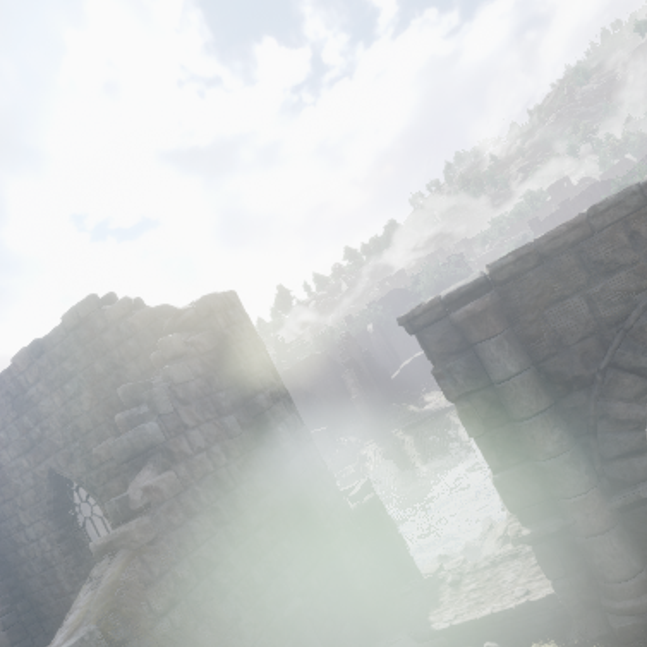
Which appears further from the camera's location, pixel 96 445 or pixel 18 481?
pixel 18 481

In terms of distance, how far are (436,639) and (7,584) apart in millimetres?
11838

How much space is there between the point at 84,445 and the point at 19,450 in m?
2.24

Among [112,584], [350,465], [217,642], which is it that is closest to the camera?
[112,584]

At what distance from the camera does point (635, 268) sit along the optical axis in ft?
25.3

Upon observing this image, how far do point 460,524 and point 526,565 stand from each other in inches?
546

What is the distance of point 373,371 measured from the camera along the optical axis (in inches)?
1982

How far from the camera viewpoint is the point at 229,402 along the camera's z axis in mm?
10218

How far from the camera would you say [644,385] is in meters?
7.70

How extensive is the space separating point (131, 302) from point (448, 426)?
28449mm

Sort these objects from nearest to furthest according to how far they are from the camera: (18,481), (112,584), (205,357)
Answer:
(112,584)
(205,357)
(18,481)

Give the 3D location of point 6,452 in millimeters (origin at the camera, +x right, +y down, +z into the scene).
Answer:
(-8210, 3355, 13479)

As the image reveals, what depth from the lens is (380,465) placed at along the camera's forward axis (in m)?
35.0

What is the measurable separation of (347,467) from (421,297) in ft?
138

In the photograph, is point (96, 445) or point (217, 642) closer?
point (217, 642)

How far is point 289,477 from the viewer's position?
34.4 feet

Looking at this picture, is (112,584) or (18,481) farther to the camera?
(18,481)

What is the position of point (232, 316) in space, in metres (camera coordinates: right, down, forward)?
(-1.89, -0.08, 11.30)

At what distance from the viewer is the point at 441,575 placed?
34.7ft

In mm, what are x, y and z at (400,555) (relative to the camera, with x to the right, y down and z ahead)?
(1835, 5584, 12612)

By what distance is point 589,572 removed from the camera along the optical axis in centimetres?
798

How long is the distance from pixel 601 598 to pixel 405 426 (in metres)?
32.0

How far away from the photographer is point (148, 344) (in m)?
11.6
